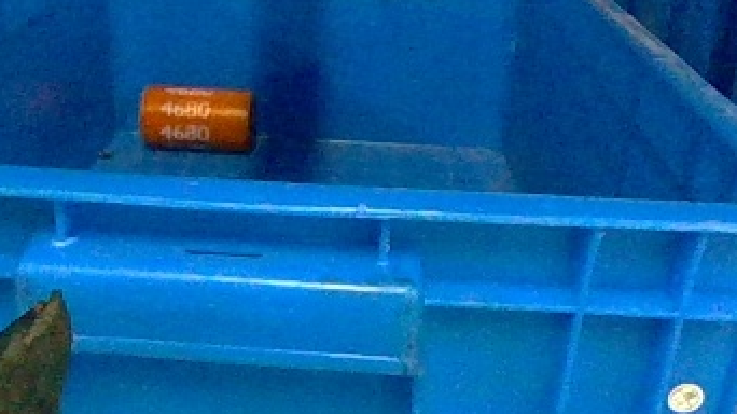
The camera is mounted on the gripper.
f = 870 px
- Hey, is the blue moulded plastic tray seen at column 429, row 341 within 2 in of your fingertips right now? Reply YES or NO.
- NO
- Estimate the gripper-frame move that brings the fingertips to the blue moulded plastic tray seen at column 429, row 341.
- right by 0.8 in, down by 3.7 in, forward by 3.8 in
